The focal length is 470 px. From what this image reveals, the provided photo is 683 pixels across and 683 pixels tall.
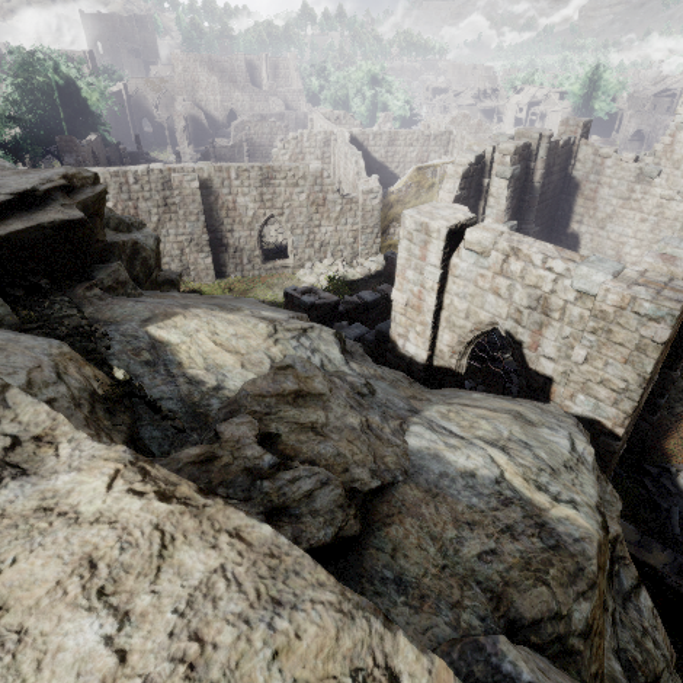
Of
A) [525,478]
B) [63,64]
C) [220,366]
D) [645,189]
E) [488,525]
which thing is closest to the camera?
[488,525]

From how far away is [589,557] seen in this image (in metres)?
4.13

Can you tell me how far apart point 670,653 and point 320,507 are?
5.68m

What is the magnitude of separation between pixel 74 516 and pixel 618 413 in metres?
9.19

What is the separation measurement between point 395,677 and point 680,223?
27854 millimetres

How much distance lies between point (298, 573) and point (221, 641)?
41 cm

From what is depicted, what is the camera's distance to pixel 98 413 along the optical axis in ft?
17.1

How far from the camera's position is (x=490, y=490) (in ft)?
15.6

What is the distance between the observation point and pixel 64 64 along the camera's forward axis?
42.9m

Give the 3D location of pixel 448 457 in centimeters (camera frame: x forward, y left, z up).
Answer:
(510, -119, -126)

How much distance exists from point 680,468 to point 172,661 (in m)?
16.0

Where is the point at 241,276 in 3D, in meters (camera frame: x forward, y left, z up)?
(28.38, 5.90, 3.96)

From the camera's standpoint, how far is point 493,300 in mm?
10089

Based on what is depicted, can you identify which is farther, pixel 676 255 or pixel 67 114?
pixel 67 114

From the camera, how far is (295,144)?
33.8 meters

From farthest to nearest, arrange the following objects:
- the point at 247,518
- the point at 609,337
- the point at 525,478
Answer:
the point at 609,337 → the point at 525,478 → the point at 247,518

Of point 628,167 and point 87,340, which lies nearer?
point 87,340

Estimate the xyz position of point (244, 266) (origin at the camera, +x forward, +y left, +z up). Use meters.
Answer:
(28.06, 5.67, 4.53)

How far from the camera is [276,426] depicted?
15.1 ft

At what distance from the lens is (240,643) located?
178 cm

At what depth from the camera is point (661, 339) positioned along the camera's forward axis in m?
7.48

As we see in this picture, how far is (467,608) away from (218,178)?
25.0 meters

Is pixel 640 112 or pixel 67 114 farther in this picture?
pixel 640 112
